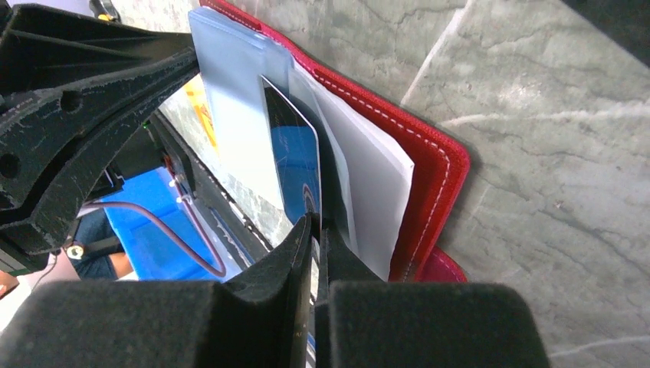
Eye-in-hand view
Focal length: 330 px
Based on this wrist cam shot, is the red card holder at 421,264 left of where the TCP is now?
Nope.
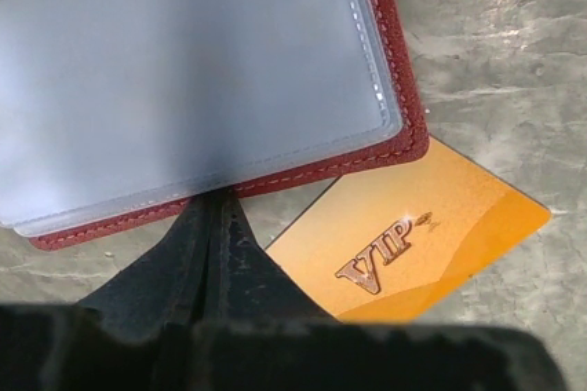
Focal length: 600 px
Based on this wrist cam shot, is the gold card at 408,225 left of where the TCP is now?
Nope.
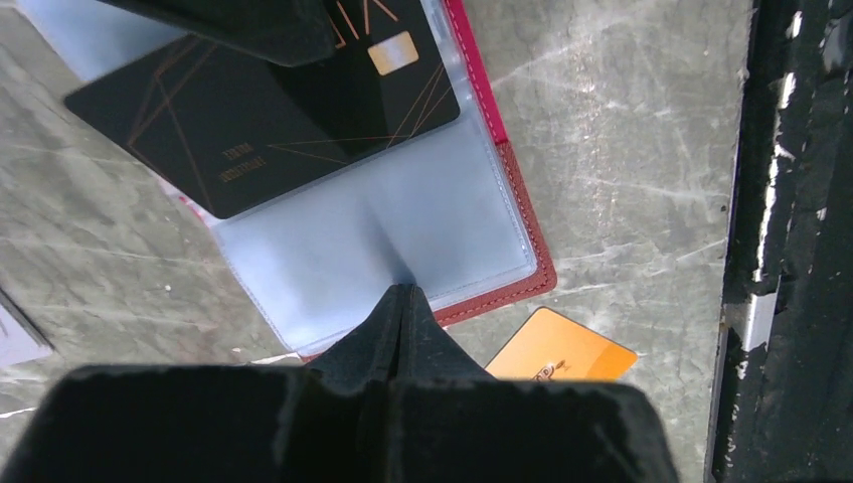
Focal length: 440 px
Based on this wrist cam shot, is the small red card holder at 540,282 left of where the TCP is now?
Nope.
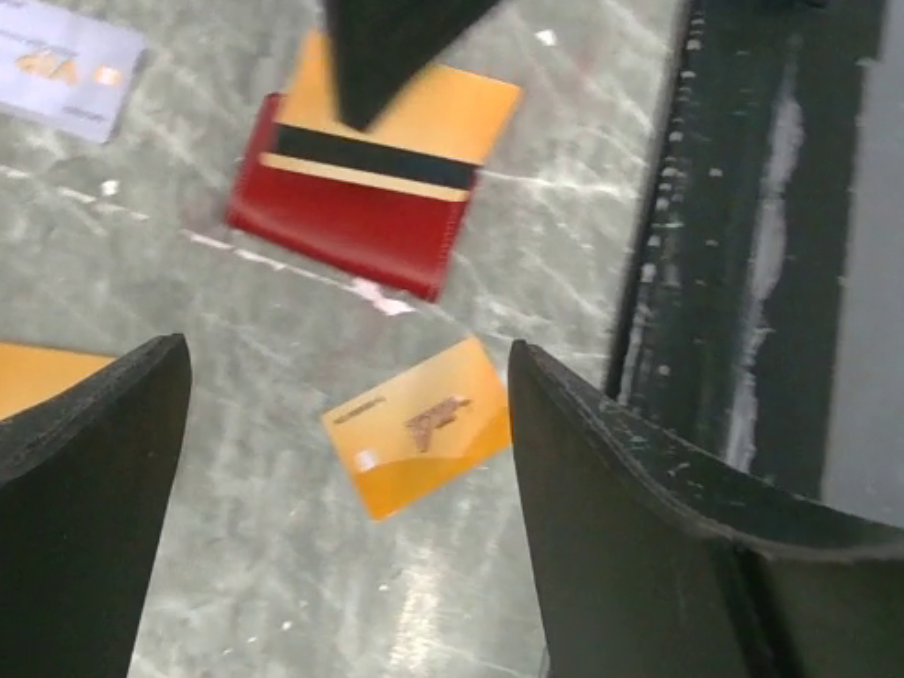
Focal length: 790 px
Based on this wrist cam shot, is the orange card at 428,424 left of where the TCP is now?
Nope.
